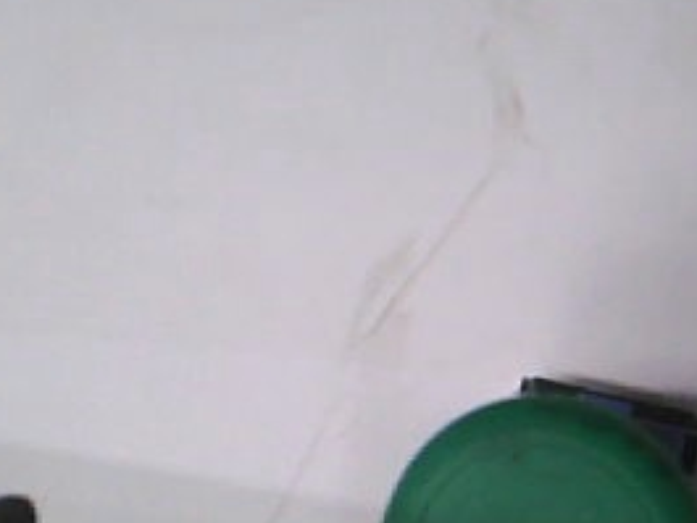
How far are the surface at (x=203, y=256) and the surface at (x=98, y=437) from each other?
Answer: approx. 3.8 cm
Judge whether the surface at (x=203, y=256) lies more than 40 cm away from the camera.
Answer: nope
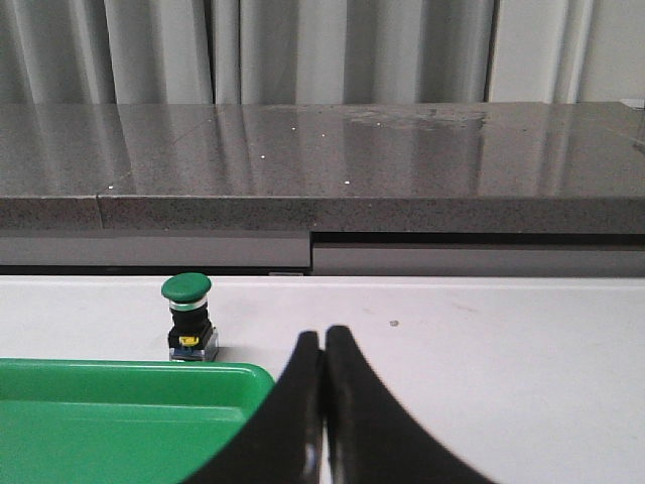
How far are the surface at (x=178, y=445) and the surface at (x=215, y=246) from each other?
Answer: approx. 25.5 cm
Judge whether the surface at (x=370, y=465) lies more than 4.6 cm away from the camera.
Answer: yep
